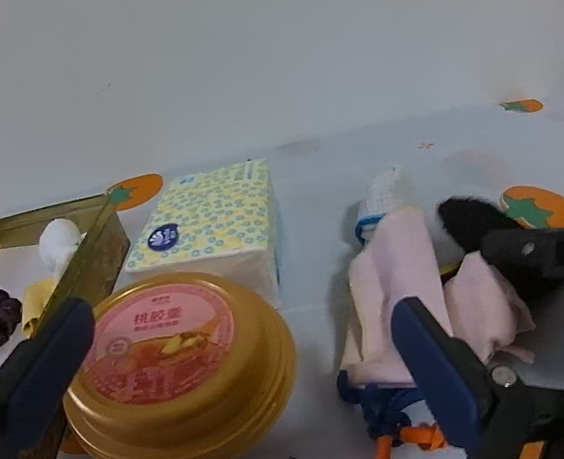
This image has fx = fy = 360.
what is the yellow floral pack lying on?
the pale cover with printed oranges

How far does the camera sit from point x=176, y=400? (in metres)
0.122 metres

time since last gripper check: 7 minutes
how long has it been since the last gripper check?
it's been 7 minutes since the last gripper check.

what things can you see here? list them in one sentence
there's a round gold tin, an open gold box with small items in it, a yellow floral pack, some pink fabric, and blue and orange bits near the gripper.

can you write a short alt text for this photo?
a robot gripper's view of tins, a floral pack and some pink fabric on a pale cover printed with oranges.

